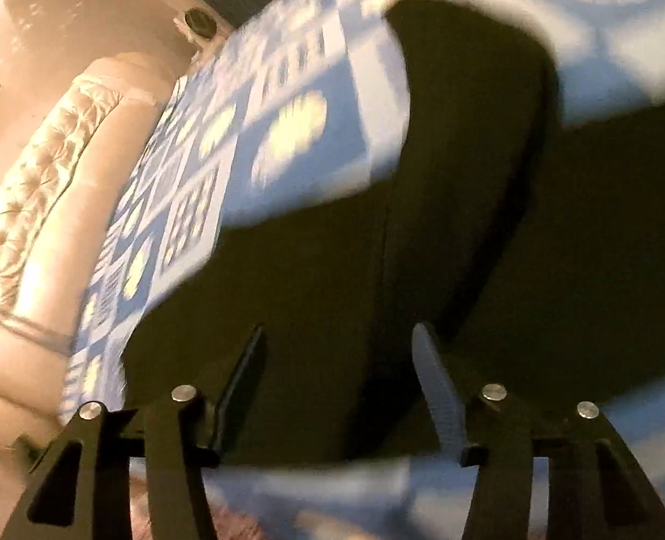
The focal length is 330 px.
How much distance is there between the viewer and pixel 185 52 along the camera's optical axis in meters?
1.933

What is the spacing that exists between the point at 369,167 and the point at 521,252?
0.506ft

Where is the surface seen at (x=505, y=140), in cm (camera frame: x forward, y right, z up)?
(17.0, 10.5, 7.7)

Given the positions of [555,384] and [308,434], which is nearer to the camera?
[555,384]

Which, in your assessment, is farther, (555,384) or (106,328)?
(106,328)

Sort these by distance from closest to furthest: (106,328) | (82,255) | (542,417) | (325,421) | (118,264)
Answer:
(542,417) < (325,421) < (106,328) < (118,264) < (82,255)

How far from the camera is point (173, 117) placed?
3.804 ft

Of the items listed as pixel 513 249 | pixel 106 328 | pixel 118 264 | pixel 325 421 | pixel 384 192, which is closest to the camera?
pixel 513 249

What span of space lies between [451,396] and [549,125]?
0.627 ft

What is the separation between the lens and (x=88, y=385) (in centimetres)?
60.4

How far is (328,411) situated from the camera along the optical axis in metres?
0.192

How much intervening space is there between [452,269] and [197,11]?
298.8cm

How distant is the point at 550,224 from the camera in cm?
14.7

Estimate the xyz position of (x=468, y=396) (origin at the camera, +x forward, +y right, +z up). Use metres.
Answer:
(0.072, 0.033, -0.031)

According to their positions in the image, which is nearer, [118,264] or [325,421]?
[325,421]

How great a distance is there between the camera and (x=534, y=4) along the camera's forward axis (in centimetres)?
20.3

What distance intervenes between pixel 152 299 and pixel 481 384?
1.757 ft

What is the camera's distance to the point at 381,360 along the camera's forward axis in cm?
17.9

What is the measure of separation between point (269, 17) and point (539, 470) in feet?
4.496

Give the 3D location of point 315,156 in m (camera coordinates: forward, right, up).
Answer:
(0.328, -0.018, 0.117)

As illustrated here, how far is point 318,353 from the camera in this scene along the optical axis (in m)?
0.215

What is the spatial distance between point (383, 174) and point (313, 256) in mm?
85

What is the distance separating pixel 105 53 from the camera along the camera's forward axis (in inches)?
55.31
